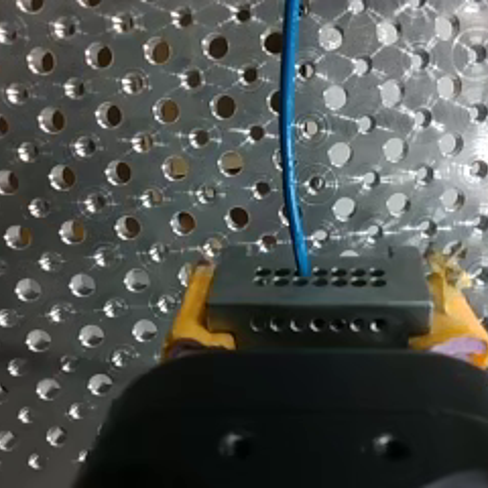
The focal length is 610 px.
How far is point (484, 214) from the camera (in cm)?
23.0
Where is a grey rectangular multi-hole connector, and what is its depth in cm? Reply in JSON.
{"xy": [358, 306], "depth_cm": 11.5}
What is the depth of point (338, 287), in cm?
12.0
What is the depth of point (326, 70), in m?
0.216
